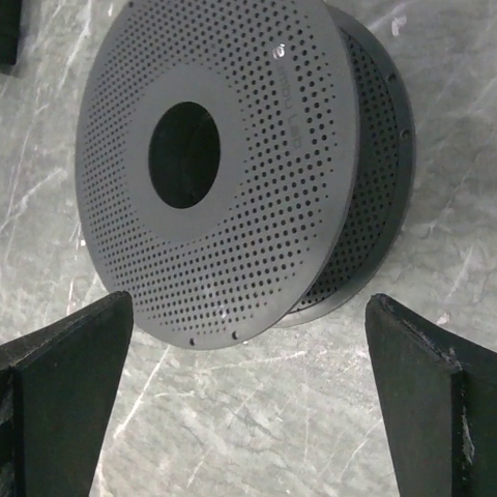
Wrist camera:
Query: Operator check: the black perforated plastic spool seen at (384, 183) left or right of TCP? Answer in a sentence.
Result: To grasp the black perforated plastic spool seen at (384, 183), the jaws have to slide right.
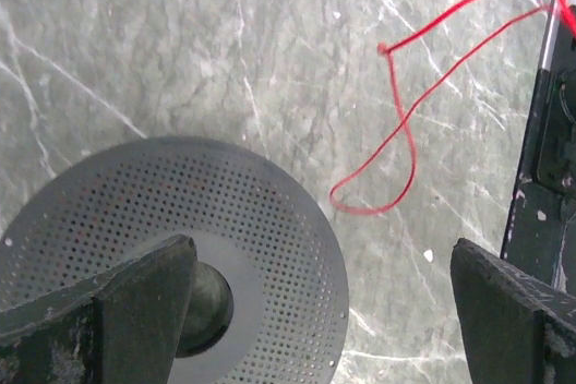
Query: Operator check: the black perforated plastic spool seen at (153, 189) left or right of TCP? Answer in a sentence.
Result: To grasp the black perforated plastic spool seen at (153, 189), the jaws have to slide left.
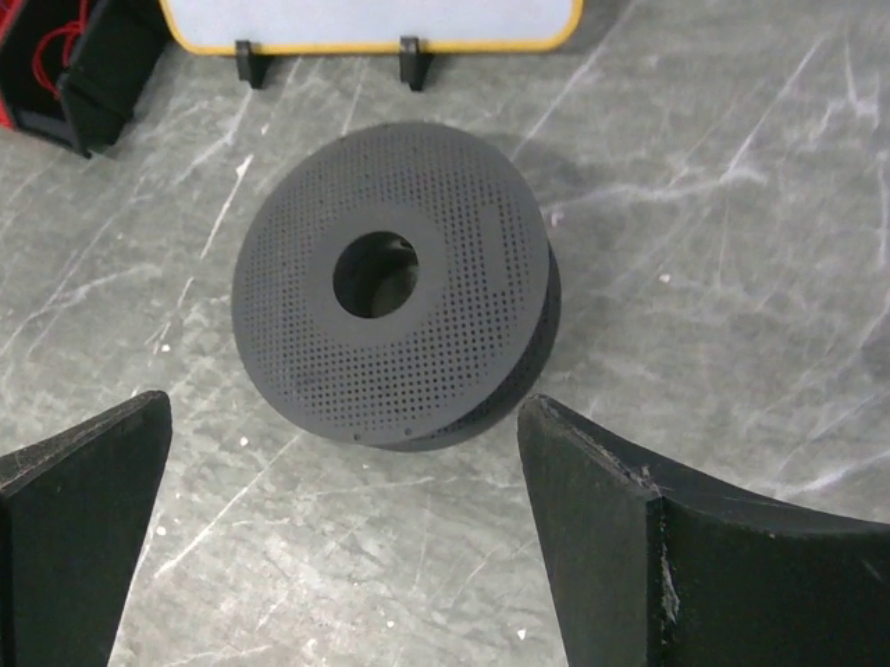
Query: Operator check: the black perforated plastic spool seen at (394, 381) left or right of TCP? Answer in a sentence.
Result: To grasp the black perforated plastic spool seen at (394, 381), the jaws have to slide right.
